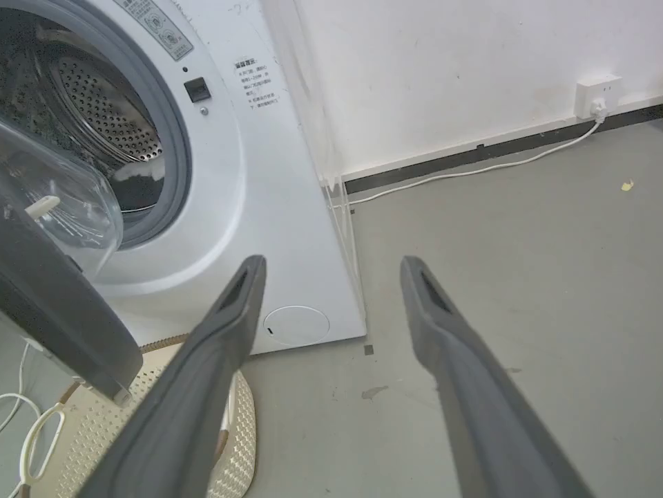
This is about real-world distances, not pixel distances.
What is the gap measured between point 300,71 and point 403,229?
0.489 meters

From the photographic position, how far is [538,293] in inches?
24.24

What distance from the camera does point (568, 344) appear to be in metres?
0.536

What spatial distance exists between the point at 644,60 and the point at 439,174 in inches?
22.29

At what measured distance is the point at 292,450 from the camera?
0.520m

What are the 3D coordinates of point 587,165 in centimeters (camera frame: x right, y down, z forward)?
(64.0, -20.9, 84.4)

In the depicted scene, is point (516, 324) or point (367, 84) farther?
point (367, 84)

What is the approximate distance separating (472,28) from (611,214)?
515 mm

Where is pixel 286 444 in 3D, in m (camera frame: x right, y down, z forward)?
(-0.071, 0.308, 0.530)

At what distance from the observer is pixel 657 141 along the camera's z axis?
84.1cm

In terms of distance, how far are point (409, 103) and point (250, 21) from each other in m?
0.658

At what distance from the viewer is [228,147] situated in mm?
395

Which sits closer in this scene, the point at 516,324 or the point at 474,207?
the point at 516,324

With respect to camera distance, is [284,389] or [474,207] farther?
[474,207]

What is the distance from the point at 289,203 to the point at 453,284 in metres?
0.413

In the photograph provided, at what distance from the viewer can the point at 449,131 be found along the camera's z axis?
0.924m

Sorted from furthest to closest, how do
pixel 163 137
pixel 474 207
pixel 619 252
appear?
pixel 474 207 → pixel 619 252 → pixel 163 137

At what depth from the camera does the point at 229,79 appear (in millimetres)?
331

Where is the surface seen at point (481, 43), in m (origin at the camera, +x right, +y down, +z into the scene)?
(0.356, -0.488, 0.794)

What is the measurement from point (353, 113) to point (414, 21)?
0.244 metres

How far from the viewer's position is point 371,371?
1.926 ft

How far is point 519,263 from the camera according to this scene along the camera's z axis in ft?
2.232

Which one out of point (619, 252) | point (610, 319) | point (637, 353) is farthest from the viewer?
point (619, 252)
